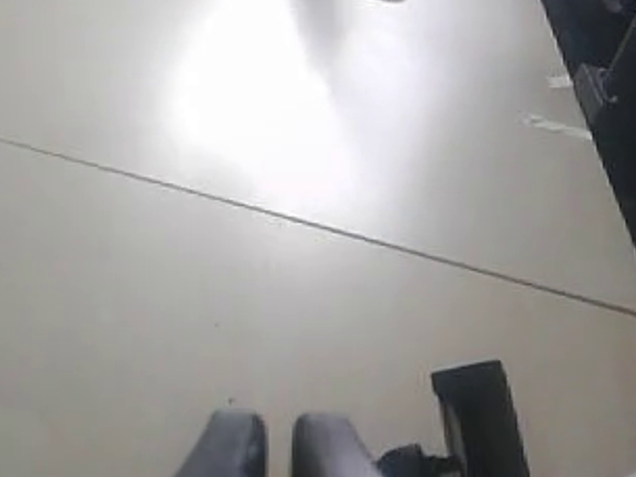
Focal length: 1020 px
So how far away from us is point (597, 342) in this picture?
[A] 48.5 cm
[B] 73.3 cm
B
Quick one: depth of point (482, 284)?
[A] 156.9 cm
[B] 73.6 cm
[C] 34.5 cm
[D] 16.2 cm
B
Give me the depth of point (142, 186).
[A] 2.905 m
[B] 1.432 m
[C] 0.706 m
C
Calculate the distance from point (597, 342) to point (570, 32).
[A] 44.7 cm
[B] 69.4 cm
B
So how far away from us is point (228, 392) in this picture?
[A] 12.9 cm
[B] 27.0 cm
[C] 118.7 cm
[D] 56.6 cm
D
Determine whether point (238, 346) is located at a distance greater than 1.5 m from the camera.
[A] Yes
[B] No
B
